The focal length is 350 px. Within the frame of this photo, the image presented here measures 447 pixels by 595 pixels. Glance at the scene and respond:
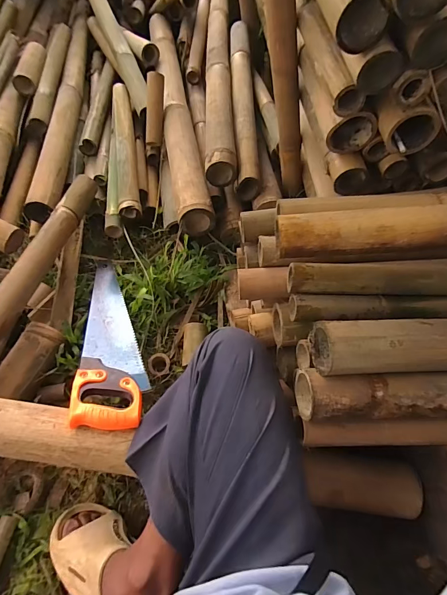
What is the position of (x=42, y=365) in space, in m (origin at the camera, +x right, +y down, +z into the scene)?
(-0.370, 0.140, 0.712)

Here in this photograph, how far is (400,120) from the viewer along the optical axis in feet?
1.68

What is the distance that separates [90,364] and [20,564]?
0.34 metres

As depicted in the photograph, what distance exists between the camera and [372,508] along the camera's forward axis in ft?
1.85

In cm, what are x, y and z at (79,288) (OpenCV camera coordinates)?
(-35.0, -2.3, 84.7)

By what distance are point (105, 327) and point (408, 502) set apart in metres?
0.65

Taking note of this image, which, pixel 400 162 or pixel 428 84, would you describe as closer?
pixel 428 84

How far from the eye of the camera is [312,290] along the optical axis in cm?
50.2

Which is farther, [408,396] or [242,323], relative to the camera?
[242,323]

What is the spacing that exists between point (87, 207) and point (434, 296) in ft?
2.78

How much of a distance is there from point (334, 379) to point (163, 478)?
281 millimetres

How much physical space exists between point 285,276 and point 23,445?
0.49 metres

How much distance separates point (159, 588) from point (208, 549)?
0.13 meters

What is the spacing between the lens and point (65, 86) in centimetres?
110.1

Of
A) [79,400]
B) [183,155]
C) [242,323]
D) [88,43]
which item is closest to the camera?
[79,400]

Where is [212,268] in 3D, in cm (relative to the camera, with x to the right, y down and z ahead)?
(-2.8, -7.5, 87.8)

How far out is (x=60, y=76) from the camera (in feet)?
3.64

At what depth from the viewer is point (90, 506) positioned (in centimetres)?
61.8

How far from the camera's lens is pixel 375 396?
0.45 meters

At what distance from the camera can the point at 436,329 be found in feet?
1.48

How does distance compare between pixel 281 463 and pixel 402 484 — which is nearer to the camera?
pixel 281 463

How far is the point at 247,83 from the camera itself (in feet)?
3.51

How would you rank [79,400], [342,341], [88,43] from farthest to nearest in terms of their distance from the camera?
1. [88,43]
2. [79,400]
3. [342,341]
